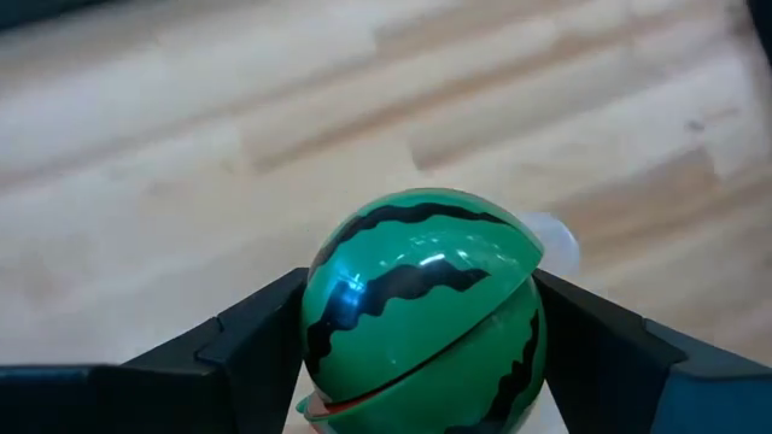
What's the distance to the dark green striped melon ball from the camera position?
0.078 m
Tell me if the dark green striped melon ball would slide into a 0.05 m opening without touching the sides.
yes
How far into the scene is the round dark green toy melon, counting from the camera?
0.075 m
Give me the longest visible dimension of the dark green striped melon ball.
0.055 m
